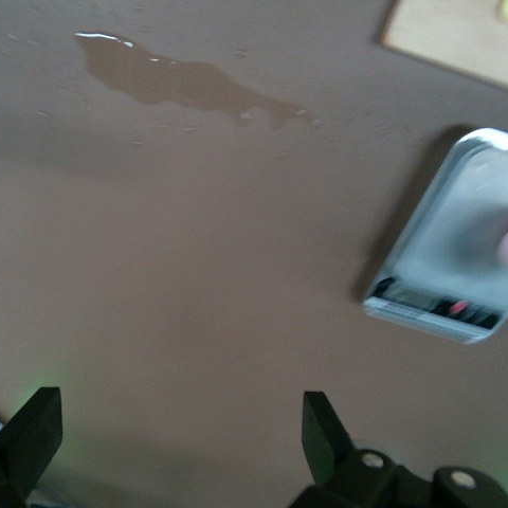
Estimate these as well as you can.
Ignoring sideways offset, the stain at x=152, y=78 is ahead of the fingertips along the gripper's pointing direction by 22 centimetres.
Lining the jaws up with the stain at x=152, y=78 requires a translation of 4 centimetres to the left and 20 centimetres up.
